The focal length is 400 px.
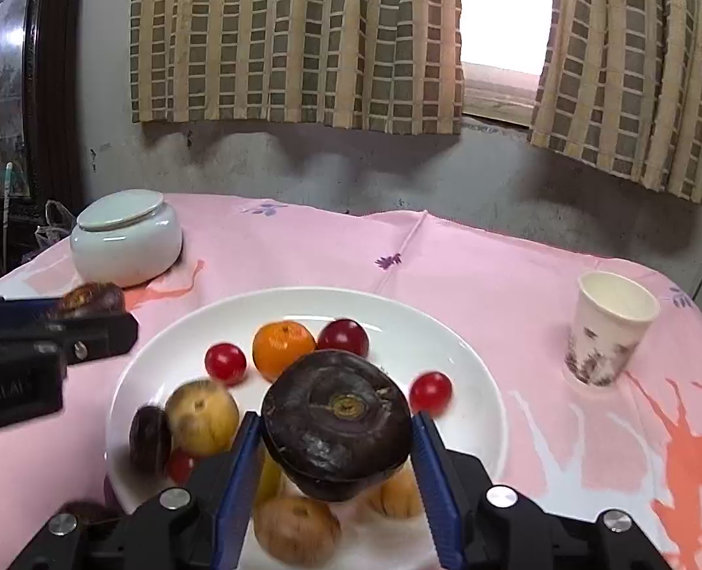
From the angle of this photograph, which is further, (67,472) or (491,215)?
(491,215)

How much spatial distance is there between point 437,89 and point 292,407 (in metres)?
0.846

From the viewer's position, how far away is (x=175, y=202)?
0.600 m

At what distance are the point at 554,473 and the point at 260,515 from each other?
0.609ft

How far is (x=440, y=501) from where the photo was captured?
7.6 centimetres

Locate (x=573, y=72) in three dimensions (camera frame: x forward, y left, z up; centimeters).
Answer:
(63.5, -44.5, 43.6)

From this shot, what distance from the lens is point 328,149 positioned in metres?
0.982

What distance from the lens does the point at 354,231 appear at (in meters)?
0.515

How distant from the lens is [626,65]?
0.542 metres

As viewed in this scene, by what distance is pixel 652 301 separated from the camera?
25.4 cm

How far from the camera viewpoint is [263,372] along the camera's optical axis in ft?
0.897

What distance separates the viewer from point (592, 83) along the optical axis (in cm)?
62.9

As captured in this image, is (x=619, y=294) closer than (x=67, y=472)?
No

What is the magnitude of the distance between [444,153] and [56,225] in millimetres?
1169

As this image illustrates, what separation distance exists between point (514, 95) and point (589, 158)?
0.235 meters

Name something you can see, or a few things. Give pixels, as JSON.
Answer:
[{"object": "plate", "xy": [470, 351]}]

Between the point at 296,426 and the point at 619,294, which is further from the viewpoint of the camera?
the point at 619,294

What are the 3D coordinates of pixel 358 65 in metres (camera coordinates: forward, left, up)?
(0.726, -0.018, 0.444)
